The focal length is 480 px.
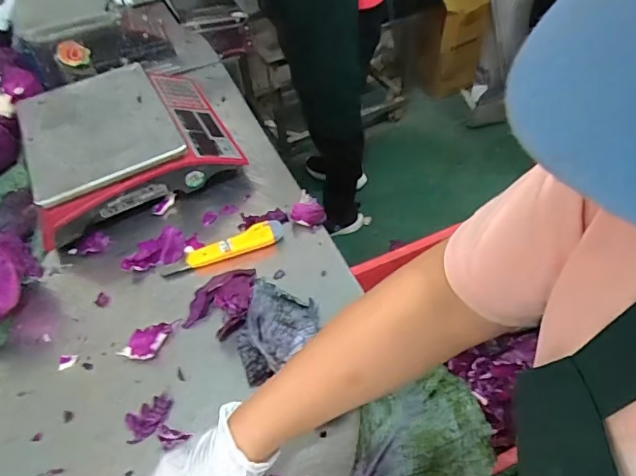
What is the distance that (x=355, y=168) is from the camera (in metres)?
1.86

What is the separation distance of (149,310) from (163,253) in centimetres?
8.5

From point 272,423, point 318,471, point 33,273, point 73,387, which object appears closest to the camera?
point 272,423

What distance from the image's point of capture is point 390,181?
1.83 metres

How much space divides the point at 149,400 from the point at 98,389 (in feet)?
0.23

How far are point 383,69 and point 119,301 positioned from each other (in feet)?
5.63

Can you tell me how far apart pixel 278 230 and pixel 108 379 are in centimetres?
28.8

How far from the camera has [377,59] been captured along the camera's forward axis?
80.54 inches

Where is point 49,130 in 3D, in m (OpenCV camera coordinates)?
(-0.410, -0.164, 0.734)

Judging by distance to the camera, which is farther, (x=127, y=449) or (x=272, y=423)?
(x=127, y=449)

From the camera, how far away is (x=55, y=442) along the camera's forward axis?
54.8 cm

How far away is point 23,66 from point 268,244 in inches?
23.57

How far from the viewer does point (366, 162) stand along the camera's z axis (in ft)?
5.81

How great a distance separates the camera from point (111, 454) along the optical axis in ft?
1.76

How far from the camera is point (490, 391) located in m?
0.91

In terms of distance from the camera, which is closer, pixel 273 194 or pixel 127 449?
pixel 127 449

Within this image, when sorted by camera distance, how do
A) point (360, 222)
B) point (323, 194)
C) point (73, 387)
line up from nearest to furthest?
1. point (73, 387)
2. point (360, 222)
3. point (323, 194)

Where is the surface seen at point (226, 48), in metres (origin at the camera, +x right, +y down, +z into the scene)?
(-0.267, -0.554, 1.397)

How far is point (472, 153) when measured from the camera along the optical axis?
1934 mm

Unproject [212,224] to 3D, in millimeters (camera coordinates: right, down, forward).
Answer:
(-161, -22, 737)

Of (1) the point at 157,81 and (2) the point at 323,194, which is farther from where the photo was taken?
(2) the point at 323,194

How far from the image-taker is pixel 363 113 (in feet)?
6.13

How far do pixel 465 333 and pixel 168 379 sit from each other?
1.211ft
